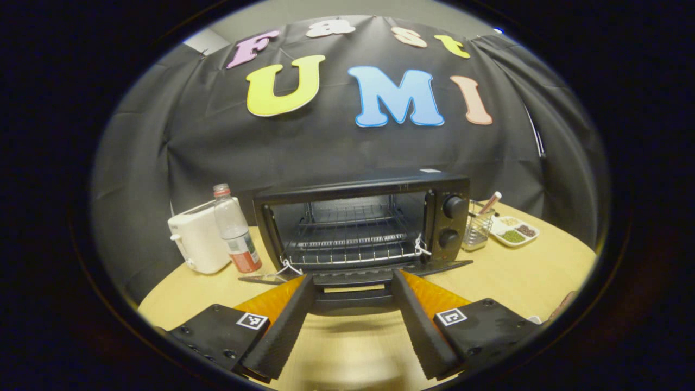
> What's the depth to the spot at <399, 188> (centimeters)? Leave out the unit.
24.0
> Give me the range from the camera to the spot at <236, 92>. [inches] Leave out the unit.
19.2
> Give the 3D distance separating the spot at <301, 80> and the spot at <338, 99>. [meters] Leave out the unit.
0.188
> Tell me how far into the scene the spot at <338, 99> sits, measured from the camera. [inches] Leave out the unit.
20.9
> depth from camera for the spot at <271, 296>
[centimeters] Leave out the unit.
9.8
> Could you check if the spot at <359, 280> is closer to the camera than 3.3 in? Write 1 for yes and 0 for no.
0
